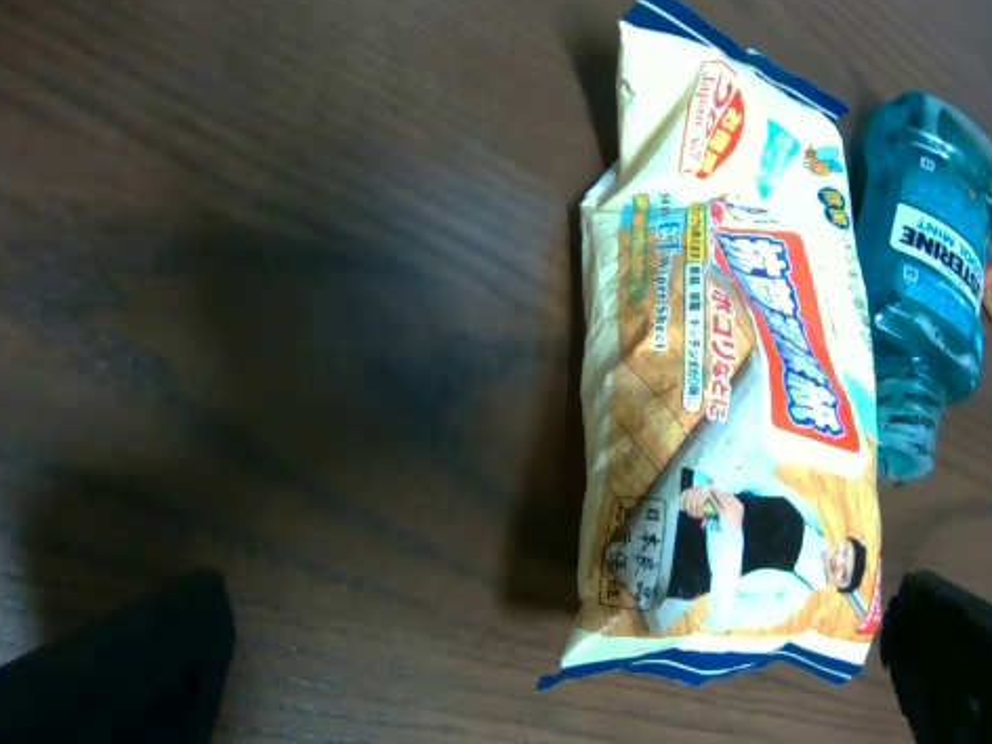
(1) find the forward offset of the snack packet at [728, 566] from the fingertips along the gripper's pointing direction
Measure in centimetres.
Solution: 6.1 centimetres
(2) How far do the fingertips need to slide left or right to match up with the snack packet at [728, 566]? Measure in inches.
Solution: 1.8 inches to the right
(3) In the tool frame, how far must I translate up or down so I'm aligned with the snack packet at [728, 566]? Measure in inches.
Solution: 1.9 inches down
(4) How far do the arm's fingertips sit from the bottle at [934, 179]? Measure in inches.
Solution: 10.8 inches
